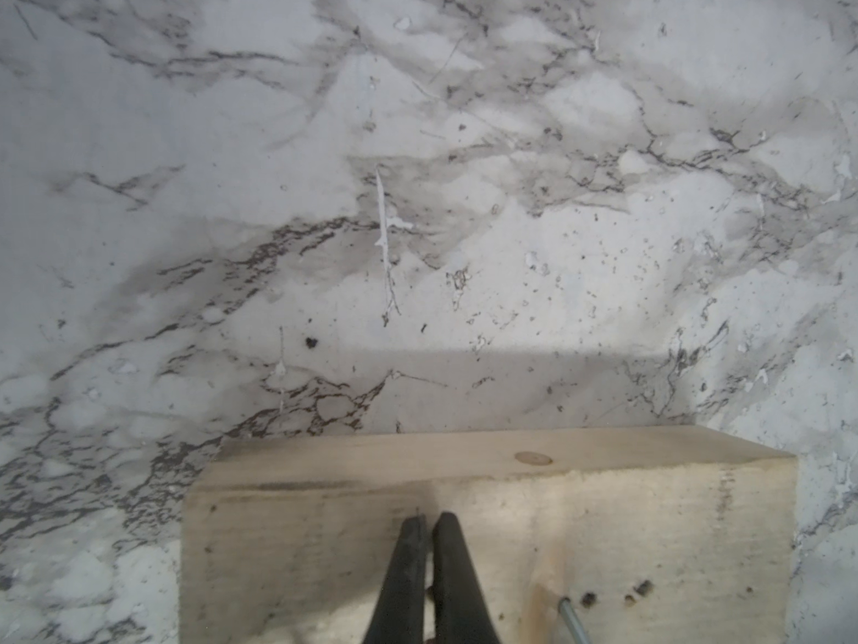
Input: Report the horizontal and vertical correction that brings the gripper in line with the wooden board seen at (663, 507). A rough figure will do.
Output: 0.06 meters to the right, 0.00 meters up
